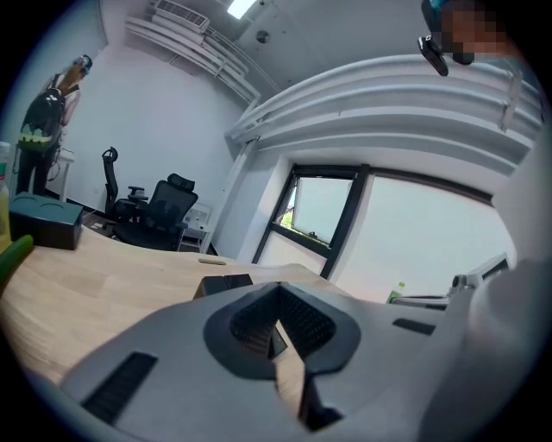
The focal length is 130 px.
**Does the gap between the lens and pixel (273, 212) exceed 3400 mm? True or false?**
false

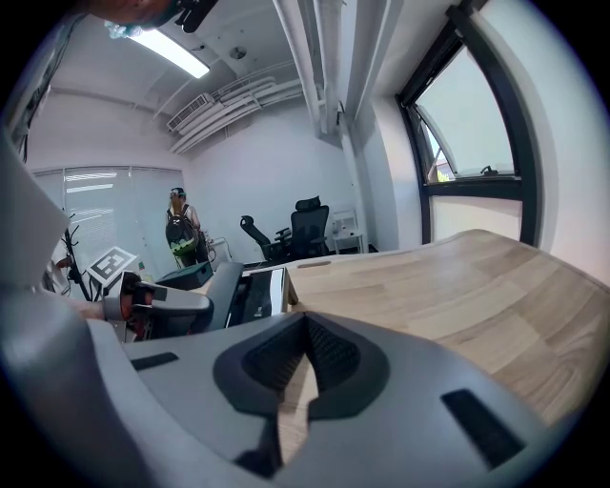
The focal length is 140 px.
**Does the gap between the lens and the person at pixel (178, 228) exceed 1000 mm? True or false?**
true

